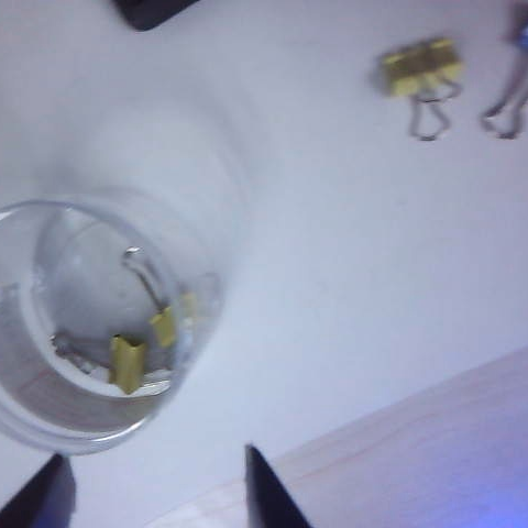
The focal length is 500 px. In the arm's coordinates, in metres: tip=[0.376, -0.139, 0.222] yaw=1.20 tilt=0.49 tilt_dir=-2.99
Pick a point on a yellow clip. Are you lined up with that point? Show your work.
Yellow clip: pixel (127, 356)
Going straight down, the gripper lands at: (264, 322)
Error right in the picture ≈ -0.064 m
Error up in the picture ≈ -0.020 m
Picture right, in the arm's axes = (cos(yaw), sin(yaw)) = (cos(1.20), sin(1.20)) = (0.362, 0.932)
Picture up, in the arm's axes = (-sin(yaw), cos(yaw)) = (-0.932, 0.362)
Move = error right · picture right + error up · picture up = -0.064 · (0.362, 0.932) + (-0.020) · (-0.932, 0.362) = (-0.005, -0.067) m
Target = tip + move = (0.376, -0.139) + (-0.005, -0.067) = (0.371, -0.206) m
Length of the move = √((-0.005)² + (-0.067)²) = 0.067 m
Lined up (within 0.02 m)? 0.067 ≥ 0.02, so no
